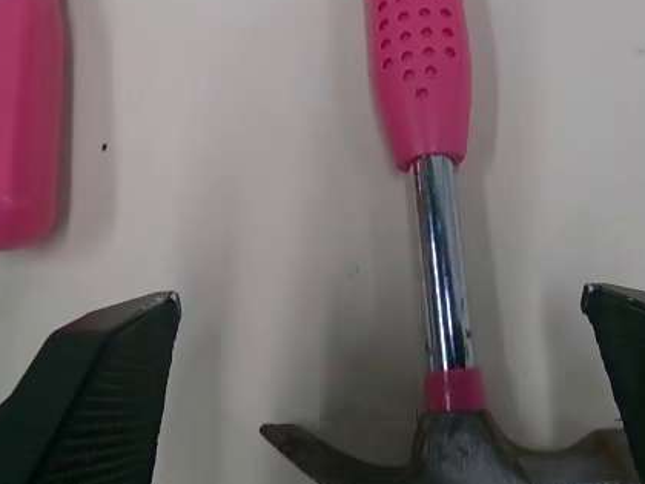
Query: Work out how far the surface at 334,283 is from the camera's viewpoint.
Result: 133 millimeters.
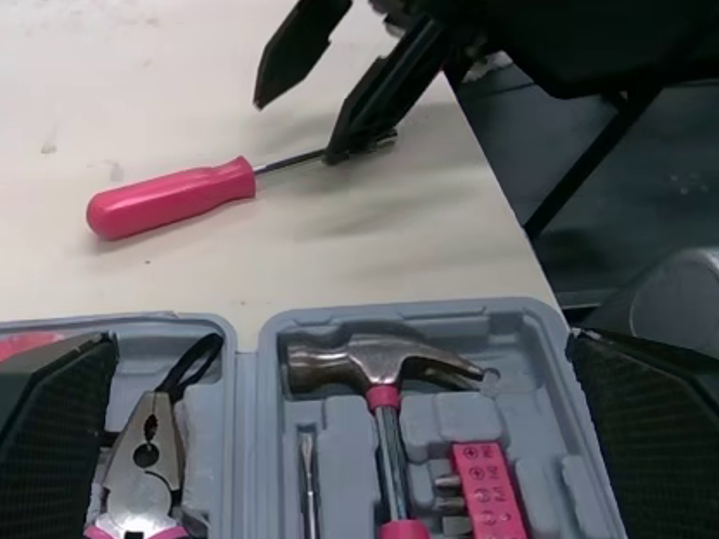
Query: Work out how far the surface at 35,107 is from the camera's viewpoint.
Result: 411 millimeters.
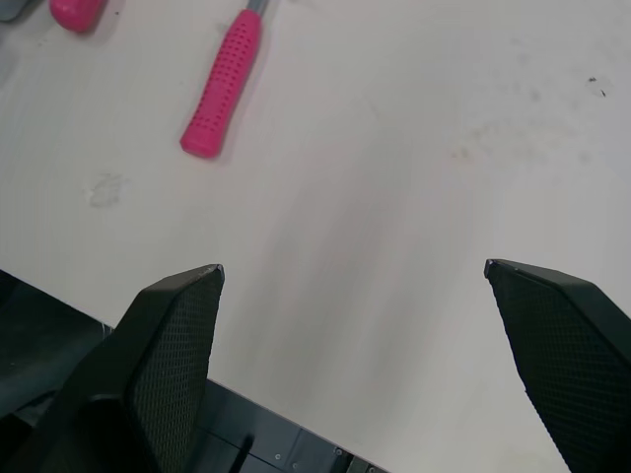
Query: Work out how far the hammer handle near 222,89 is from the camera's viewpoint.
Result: 241 millimeters.
